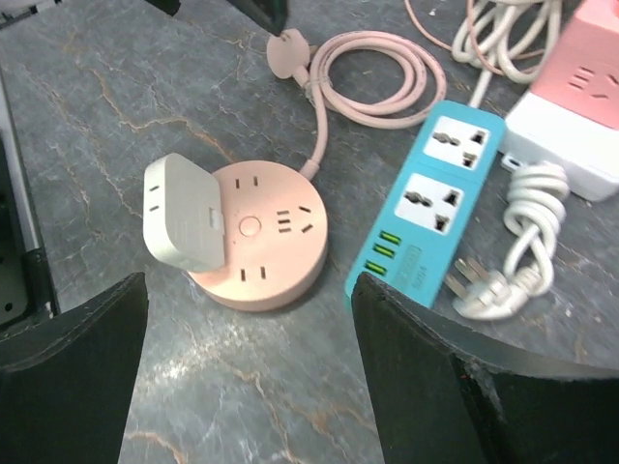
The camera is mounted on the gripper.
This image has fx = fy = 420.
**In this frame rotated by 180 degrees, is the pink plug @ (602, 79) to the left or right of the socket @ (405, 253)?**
Left.

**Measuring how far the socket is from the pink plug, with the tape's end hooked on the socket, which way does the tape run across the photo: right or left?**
Right.

